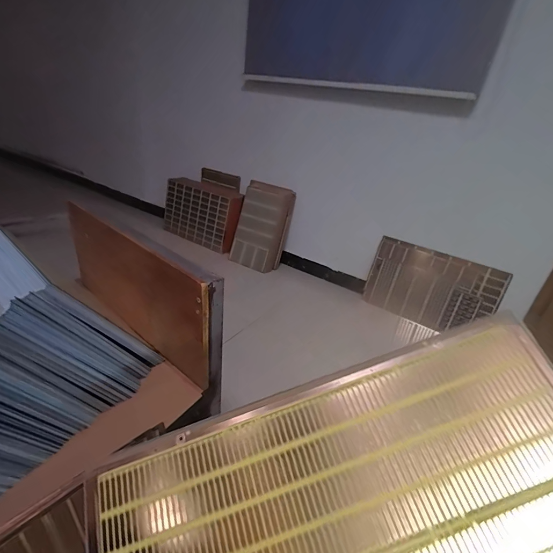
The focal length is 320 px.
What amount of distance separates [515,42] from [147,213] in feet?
7.363

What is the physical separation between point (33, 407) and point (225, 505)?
1.514 ft

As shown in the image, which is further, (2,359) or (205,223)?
(205,223)

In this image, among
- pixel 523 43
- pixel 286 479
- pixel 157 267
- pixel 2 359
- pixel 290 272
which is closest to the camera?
pixel 286 479

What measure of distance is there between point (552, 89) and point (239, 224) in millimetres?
1560

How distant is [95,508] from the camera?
10.24 inches

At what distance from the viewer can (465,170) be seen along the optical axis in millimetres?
1521

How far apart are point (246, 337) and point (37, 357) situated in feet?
3.223

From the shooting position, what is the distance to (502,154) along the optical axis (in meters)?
1.416

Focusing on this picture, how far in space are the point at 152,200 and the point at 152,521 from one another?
2738 millimetres

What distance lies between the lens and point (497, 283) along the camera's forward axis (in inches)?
57.19

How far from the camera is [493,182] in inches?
58.65

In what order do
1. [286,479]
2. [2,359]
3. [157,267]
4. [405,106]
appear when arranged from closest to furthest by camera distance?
[286,479] < [2,359] < [157,267] < [405,106]

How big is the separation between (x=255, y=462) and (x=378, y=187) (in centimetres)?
172.5

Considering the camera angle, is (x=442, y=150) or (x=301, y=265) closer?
(x=442, y=150)

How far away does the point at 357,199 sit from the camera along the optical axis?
5.952ft

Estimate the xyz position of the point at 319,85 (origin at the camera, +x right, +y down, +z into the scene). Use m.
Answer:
(0.215, -0.951, 1.570)

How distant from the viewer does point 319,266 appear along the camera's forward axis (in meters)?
1.952

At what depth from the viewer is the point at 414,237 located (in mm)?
1794

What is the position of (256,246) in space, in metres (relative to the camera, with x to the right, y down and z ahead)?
(-0.120, -0.182, 1.932)

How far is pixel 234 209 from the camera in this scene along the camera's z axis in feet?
6.340

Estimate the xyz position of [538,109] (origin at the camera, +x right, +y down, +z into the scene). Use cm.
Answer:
(108.4, -69.1, 130.5)

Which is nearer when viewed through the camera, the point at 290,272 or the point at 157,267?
the point at 157,267
